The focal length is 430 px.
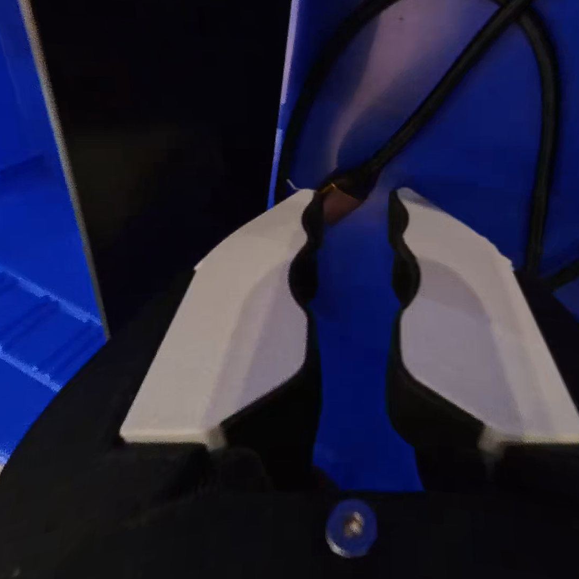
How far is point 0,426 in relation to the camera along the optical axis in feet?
0.571

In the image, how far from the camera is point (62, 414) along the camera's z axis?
7.5 cm

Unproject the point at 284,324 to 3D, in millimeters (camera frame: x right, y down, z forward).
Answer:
(0, 6, 83)

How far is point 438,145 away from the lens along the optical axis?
4.66 inches

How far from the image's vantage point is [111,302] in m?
0.108

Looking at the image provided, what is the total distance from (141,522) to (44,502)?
1.6 cm

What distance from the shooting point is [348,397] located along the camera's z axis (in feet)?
0.595

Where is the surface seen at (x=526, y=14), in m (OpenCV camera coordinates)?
(0.054, -0.063, 0.083)

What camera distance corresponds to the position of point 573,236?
0.115 m

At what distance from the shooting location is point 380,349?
195 millimetres

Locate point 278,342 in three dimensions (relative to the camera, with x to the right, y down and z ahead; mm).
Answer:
(-1, 9, 80)

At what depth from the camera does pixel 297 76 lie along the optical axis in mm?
127

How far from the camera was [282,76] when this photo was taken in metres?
0.127
